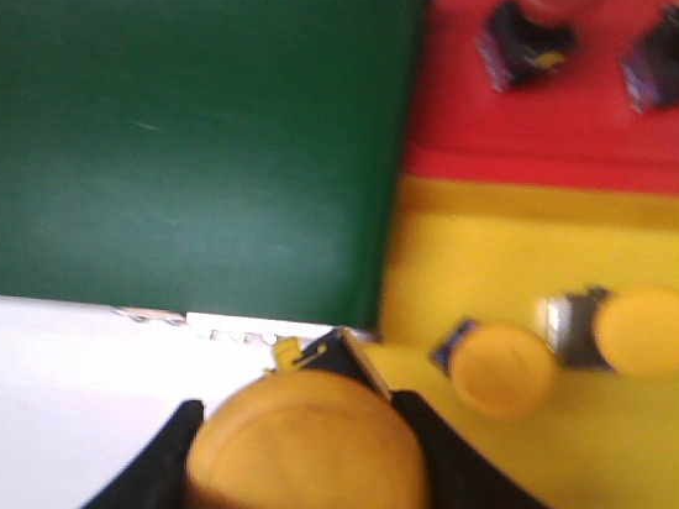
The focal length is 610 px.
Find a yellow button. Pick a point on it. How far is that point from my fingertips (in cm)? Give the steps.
Where the fingertips would meet: pixel (308, 444), depth ≈ 11.7 cm
Yellow button: pixel (504, 368), depth ≈ 23.1 cm
Forward = object depth - fingertip depth = 23.1 - 11.7 = 11.4 cm
Right of the fingertips ≈ 7.7 cm
Down from the fingertips ≈ 0.3 cm
Total distance = sqrt(forward^2 + right^2 + down^2) = sqrt(11.4^2 + 7.7^2 + 0.3^2) = 13.8 cm
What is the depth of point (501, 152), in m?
0.313
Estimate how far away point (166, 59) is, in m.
0.265
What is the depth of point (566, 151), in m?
0.309
